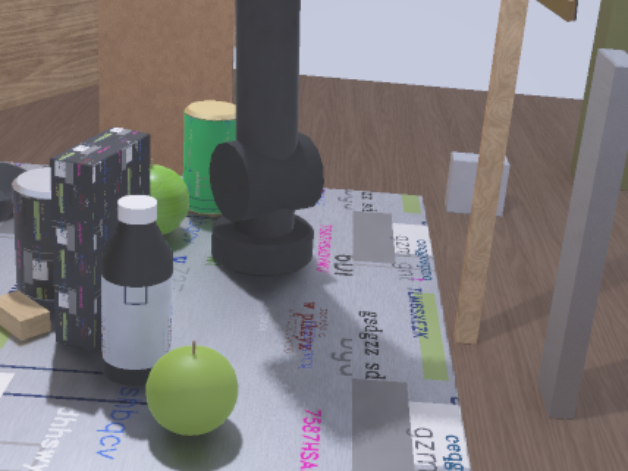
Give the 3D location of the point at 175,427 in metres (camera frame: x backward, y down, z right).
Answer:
(-0.723, 0.140, -0.101)

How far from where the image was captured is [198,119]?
1.09m

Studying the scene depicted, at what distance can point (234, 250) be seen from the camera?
993mm

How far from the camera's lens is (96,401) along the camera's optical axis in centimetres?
78.0

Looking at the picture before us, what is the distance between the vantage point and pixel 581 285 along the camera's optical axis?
228.7cm

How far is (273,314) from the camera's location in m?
0.93

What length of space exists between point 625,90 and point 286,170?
1350 millimetres

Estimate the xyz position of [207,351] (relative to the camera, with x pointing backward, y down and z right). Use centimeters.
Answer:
(-73.9, 8.7, -8.0)

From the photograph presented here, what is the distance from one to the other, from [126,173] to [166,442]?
0.23 meters

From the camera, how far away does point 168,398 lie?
71.4 centimetres

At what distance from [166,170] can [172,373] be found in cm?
38.1

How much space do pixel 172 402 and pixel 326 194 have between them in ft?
1.81

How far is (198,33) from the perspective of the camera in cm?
290.7

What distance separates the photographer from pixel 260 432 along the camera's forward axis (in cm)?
75.5
